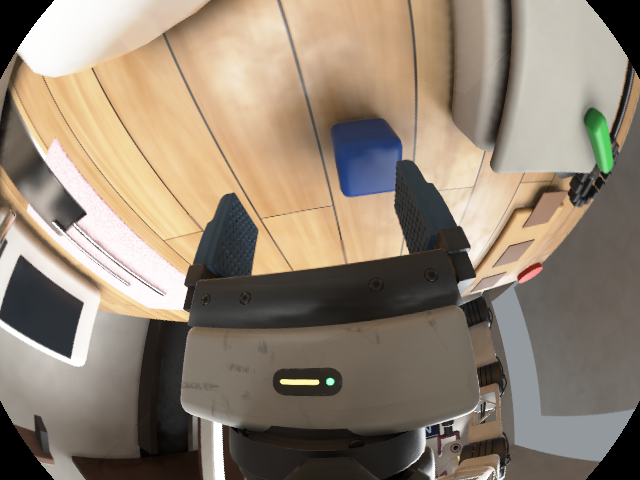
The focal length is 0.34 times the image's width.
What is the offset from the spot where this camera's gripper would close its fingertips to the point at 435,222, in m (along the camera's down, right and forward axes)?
(0.018, 0.047, -0.051)

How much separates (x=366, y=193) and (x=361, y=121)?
5.9 centimetres

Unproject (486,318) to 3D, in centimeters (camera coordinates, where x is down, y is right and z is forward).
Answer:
(33.0, 69.9, 67.5)

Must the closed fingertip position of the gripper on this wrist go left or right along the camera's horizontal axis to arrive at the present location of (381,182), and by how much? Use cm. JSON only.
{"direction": "right", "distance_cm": 4.7}

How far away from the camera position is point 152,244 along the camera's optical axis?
0.287m

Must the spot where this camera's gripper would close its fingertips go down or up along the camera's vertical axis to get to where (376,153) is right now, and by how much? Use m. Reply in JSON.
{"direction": "up", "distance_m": 0.033}

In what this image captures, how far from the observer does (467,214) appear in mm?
255

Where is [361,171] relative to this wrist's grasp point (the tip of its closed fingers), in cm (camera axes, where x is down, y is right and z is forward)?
(-2.3, 3.1, 1.7)

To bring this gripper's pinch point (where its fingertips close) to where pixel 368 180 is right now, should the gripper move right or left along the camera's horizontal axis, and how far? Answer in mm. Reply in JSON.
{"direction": "right", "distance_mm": 37}

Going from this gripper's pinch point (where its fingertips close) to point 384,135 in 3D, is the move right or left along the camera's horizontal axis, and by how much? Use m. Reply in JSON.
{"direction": "right", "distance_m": 0.046}

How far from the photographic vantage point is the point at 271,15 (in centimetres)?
8.7

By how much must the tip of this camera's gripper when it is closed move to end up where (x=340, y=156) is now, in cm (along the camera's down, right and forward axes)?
(-3.1, 1.5, 0.9)

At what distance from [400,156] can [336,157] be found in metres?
0.046

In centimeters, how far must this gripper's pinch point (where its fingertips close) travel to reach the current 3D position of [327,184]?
9.4

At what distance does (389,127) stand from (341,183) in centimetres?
5.8

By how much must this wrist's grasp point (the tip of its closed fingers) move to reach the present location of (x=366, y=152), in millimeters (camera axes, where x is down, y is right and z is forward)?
(-33, 32, 5)

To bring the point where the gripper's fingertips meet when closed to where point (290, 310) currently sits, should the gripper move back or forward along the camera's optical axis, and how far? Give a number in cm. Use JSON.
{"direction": "back", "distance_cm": 6.6}

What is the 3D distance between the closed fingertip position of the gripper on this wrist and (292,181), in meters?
0.094

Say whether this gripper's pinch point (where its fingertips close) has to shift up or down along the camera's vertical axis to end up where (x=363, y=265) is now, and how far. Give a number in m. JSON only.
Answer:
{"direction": "down", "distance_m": 0.033}

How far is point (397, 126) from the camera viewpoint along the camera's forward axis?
6.44 inches
